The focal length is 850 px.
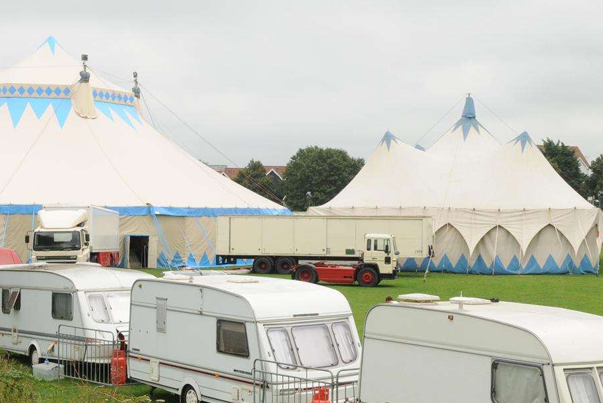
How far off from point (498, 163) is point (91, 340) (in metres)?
31.1

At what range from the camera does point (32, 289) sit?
55.5 ft

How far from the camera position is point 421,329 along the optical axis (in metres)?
9.84

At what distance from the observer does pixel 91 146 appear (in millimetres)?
40688

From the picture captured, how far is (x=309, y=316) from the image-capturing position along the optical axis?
12231mm

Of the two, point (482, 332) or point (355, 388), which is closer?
point (482, 332)

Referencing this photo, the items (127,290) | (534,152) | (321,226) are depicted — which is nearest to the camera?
(127,290)

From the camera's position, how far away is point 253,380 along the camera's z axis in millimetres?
11613

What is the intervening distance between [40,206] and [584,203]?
25072 millimetres

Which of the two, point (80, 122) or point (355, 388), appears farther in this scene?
point (80, 122)

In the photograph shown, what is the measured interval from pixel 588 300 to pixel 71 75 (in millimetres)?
28353

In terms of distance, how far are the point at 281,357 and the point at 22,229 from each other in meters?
27.3

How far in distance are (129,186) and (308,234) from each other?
8.99 metres

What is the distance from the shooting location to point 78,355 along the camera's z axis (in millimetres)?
15373

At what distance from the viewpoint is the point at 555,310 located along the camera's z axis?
975cm

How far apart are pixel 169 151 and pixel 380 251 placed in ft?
48.7

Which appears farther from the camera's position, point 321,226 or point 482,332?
point 321,226

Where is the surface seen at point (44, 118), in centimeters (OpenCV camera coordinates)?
(-1240, -402, 4137)

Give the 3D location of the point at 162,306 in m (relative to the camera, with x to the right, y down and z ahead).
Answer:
(-2.24, 1.69, 13.67)

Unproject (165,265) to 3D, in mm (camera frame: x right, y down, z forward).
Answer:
(-6181, 2892, 38771)

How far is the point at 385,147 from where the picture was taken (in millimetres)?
45432

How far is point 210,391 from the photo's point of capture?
41.2 feet

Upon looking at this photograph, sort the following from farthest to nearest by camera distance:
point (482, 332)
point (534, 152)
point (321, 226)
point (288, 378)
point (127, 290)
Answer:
point (534, 152), point (321, 226), point (127, 290), point (288, 378), point (482, 332)
